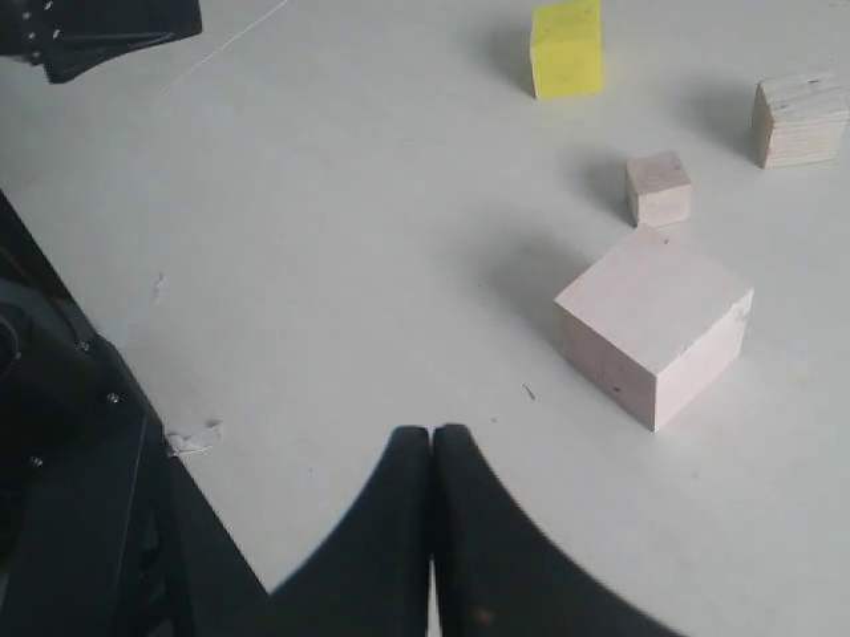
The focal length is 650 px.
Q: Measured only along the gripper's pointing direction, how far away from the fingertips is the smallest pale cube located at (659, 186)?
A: 38.0 centimeters
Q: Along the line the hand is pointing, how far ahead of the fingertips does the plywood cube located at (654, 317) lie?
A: 24.8 centimeters
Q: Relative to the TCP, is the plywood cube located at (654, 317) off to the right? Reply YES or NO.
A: YES
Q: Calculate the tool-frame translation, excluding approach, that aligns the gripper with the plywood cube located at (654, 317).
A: Right by 13.5 centimeters; down by 7.2 centimeters
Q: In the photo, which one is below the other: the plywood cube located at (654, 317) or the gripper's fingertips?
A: The gripper's fingertips
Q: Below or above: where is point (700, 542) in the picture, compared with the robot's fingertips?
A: Below
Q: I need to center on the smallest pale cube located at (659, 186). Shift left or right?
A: Right
